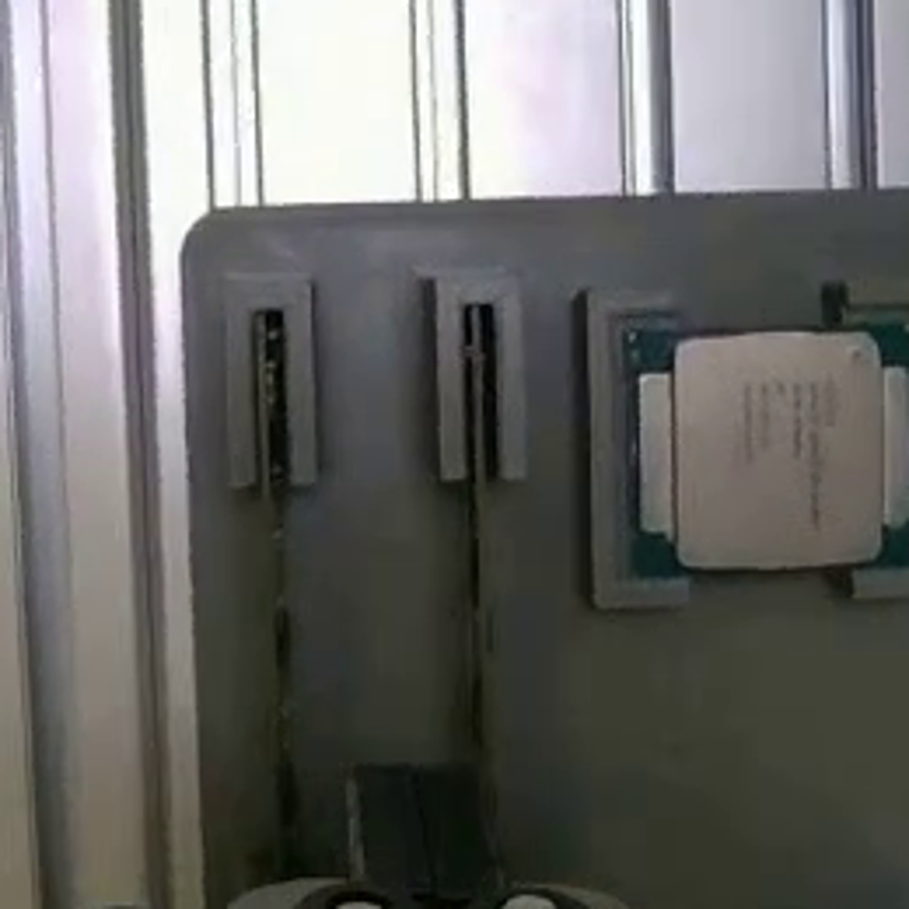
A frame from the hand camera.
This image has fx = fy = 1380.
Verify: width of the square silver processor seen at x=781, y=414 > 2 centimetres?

yes

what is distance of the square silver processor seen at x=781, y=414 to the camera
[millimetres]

The distance between the lens and the square silver processor seen at x=781, y=414 is 245 millimetres.

